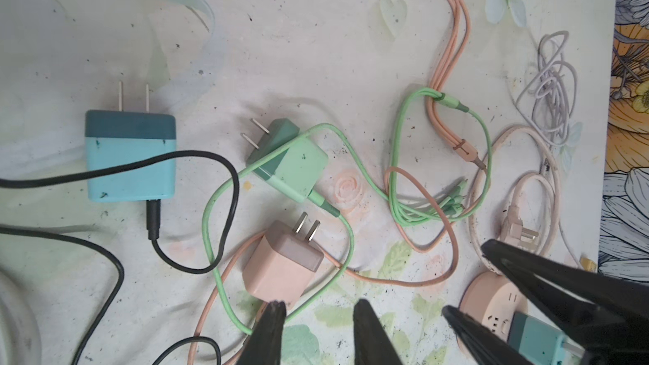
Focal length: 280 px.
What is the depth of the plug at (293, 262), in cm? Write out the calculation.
Real size ≈ 4.5 cm
Opposite edges: (259, 242), (314, 275)
Size in pixels = √((314 − 259)² + (275 − 242)²) = 64 px
Depth = focal length × real size ÷ size in pixels = 280 × 4.5 ÷ 64 = 19.7 cm
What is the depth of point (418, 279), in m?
0.296
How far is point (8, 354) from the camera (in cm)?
14.5
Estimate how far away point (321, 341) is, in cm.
24.3
